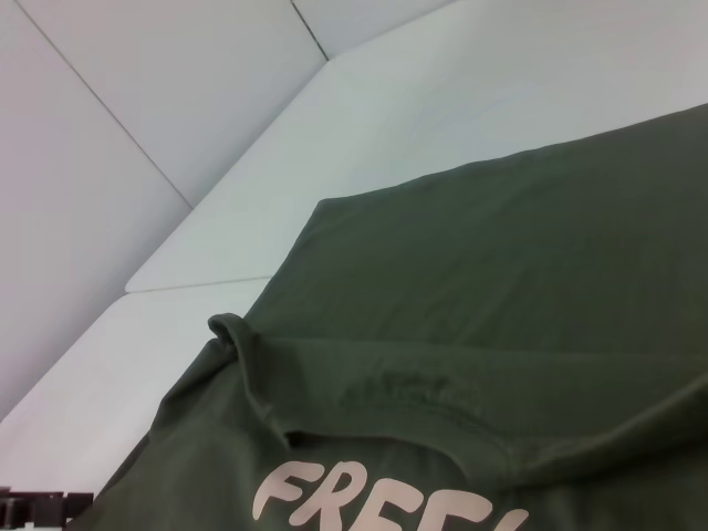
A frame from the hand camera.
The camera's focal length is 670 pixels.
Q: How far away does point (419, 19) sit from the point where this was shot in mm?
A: 1077 millimeters.
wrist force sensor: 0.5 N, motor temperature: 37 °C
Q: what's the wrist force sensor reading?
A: 0.5 N
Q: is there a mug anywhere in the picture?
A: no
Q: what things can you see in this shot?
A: dark green shirt with pale lettering, white surface, pale wall, bit of something black at the edge
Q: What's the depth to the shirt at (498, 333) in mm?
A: 410 millimeters.
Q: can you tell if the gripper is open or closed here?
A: can't tell, too little of it shows
